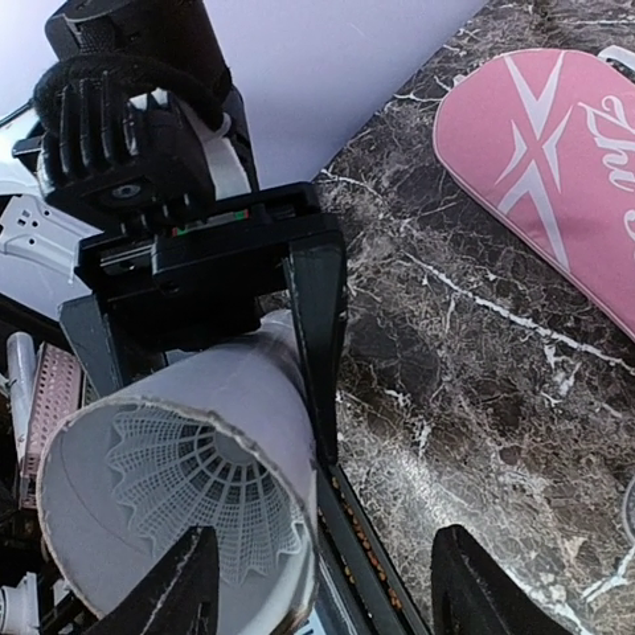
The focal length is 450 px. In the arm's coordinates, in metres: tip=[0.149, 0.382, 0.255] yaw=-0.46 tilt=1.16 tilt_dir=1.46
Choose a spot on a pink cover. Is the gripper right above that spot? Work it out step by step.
Pink cover: pixel (581, 164)
Where the gripper would land: (554, 553)
Offset right in the picture ≈ 0.116 m
Offset up in the picture ≈ 0.309 m
Picture right, in the arm's axes = (cos(yaw), sin(yaw)) = (cos(-0.46), sin(-0.46)) = (0.896, -0.444)
Picture up, in the arm's axes = (-sin(yaw), cos(yaw)) = (0.444, 0.896)
Move = offset right · picture right + offset up · picture up = 0.116 · (0.896, -0.444) + 0.309 · (0.444, 0.896) = (0.241, 0.225) m
New position = tip + move = (0.149, 0.382) + (0.241, 0.225) = (0.390, 0.607) m
Length of the move = √(0.241² + 0.225²) = 0.330 m
Lined up (within 0.02 m)? 0.330 ≥ 0.02, so no
